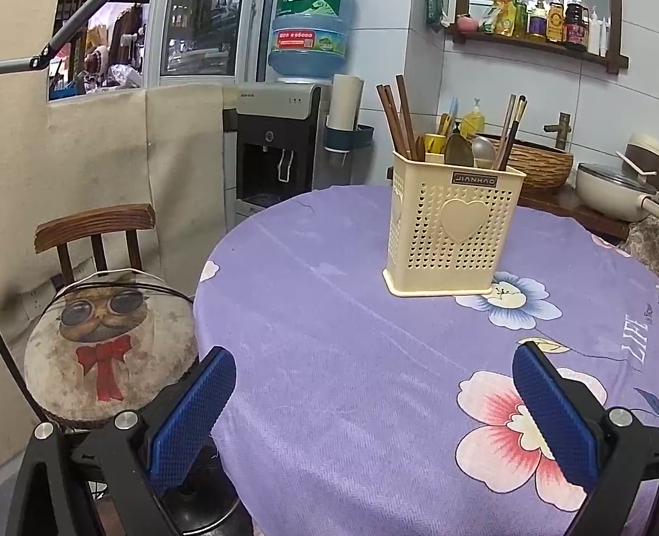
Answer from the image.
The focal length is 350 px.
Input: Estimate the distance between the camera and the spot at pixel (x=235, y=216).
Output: Approx. 1234 mm.
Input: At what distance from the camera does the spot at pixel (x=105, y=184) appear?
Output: Approx. 784 mm.
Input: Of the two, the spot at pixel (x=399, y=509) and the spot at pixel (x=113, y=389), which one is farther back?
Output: The spot at pixel (x=113, y=389).
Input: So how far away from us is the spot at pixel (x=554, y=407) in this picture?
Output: Approx. 73 mm.
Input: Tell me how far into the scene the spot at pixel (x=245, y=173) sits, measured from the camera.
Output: Approx. 1148 mm.
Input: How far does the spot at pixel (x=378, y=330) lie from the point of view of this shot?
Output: Approx. 330 mm.
